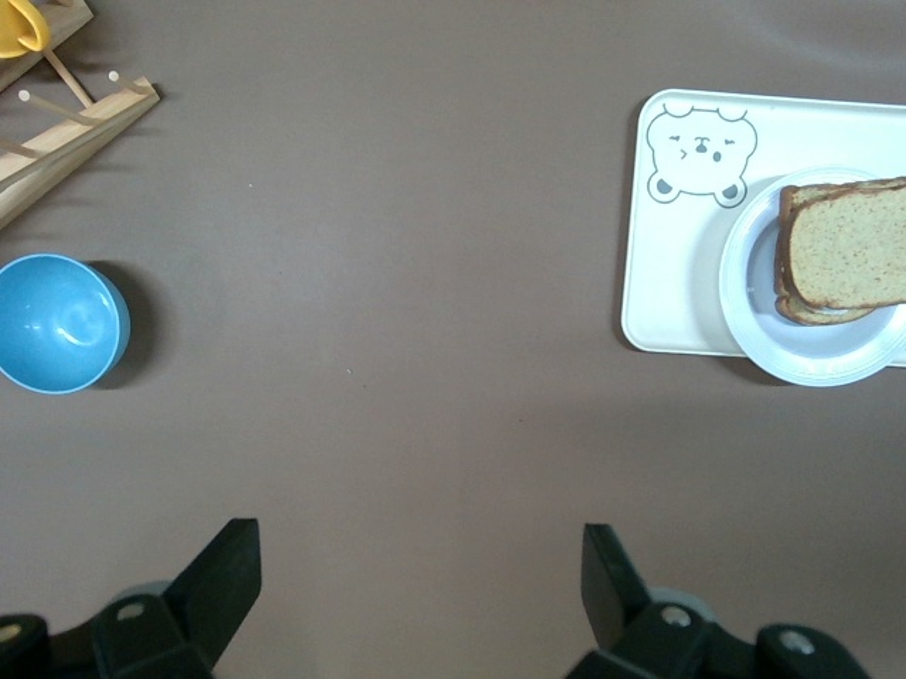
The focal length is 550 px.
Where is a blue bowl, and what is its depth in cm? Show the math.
Position in the image: (64, 314)
Edge pixels: (65, 256), (65, 392)
Size in pixels = 392 - 256 = 136 px
Real size ~ 13.3 cm
Depth = focal length * real size / size in pixels = 550 * 13.3 / 136 = 53.8 cm
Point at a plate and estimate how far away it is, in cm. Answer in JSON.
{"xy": [803, 354], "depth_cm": 58.1}
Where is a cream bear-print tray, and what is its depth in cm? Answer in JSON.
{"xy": [709, 147], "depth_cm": 56.2}
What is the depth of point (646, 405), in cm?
58.9
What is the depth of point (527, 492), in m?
0.596
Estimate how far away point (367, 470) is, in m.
0.592
